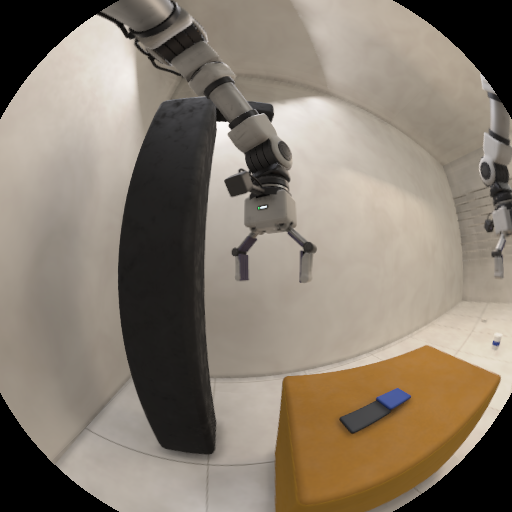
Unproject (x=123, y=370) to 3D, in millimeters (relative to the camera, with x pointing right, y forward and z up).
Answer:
(-781, 660, -675)

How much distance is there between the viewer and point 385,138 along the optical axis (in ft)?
4.485

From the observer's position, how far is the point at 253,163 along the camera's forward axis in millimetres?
269

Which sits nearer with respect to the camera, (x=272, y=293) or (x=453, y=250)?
(x=272, y=293)

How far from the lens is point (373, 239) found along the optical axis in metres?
1.162

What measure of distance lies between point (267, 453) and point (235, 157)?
1579 millimetres

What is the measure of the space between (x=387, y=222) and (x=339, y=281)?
0.757 meters

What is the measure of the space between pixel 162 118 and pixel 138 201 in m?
0.311

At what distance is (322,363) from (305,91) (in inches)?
100.77

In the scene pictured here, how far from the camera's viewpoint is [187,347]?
356 millimetres

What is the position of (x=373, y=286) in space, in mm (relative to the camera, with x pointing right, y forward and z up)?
(909, 1128, -236)

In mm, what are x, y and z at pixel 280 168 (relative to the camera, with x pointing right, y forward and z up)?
(38, 248, 136)

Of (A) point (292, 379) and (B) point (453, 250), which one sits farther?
(B) point (453, 250)

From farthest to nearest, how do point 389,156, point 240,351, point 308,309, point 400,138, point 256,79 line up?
point 400,138 > point 389,156 > point 256,79 > point 308,309 > point 240,351

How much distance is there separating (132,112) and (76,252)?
87.3 centimetres

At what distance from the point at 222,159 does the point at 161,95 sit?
89.3 cm

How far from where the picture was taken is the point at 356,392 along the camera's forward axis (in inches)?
10.31

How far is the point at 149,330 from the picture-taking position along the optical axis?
0.342 m

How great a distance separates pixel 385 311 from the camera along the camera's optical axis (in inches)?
44.69

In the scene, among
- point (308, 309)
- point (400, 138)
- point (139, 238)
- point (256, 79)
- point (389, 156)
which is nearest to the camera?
point (139, 238)

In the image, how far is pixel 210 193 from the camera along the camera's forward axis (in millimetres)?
1005

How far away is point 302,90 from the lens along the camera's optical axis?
123.9 cm

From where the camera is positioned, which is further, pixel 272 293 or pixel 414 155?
pixel 414 155
